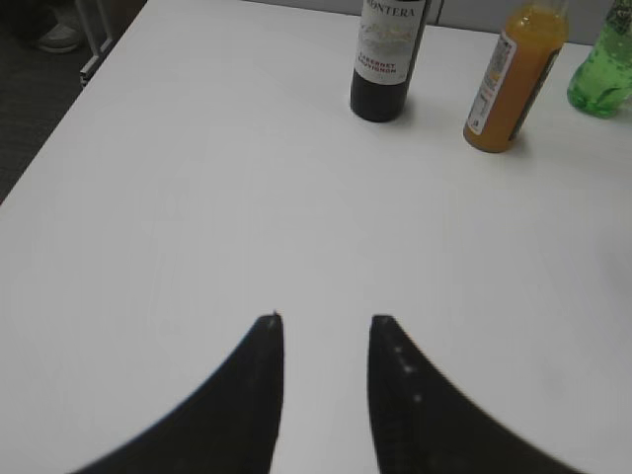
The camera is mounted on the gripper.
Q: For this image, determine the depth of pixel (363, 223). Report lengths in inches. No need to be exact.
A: around 18 in
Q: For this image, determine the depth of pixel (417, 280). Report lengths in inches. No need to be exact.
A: around 16 in
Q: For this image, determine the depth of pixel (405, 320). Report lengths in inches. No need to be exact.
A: around 15 in
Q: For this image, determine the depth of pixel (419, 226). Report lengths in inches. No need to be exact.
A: around 18 in
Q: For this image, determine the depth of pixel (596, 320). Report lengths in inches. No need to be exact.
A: around 15 in
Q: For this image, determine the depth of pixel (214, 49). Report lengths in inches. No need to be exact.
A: around 24 in
